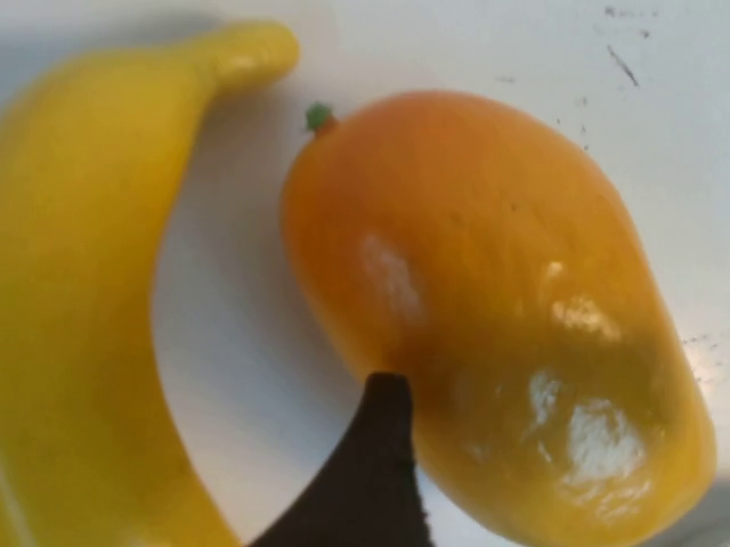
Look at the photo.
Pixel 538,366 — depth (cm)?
12.1 cm
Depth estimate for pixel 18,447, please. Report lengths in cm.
10.8 cm
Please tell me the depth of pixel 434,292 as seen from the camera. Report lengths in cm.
12.3 cm
